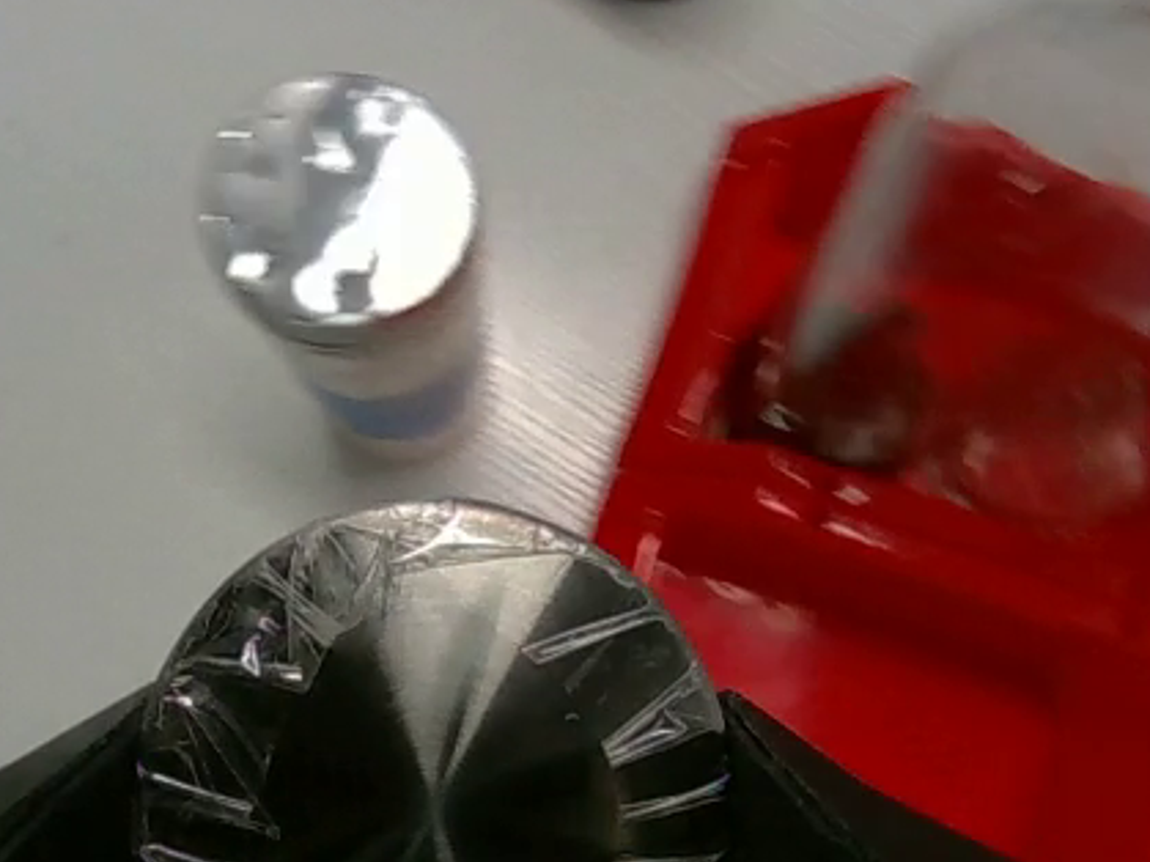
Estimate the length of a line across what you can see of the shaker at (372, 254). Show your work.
Physical span ≈ 5.4 cm
Endpoints: (274, 334), (473, 174)
Span in the image = √((473 − 274)² + (334 − 174)²) = 255 px
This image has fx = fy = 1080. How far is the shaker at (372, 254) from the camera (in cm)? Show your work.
Depth = focal length × physical span / span in the image = 1080 × 5.4 / 255 = 22.9 cm
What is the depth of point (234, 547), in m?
0.37
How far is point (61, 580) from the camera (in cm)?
37.2
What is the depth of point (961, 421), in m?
0.32
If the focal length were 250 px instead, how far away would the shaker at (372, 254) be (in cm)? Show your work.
Depth = focal length × physical span / span in the image = 250 × 5.4 / 255 = 5.3 cm
